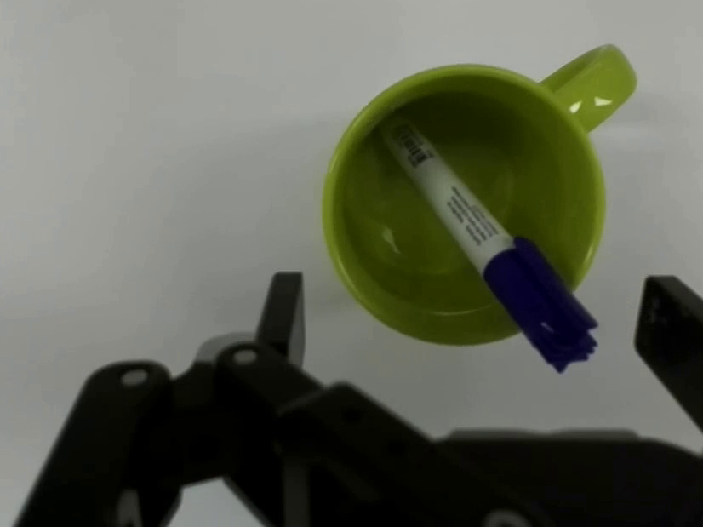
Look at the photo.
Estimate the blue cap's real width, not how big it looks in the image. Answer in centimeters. 1.8
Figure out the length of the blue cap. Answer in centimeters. 4.1
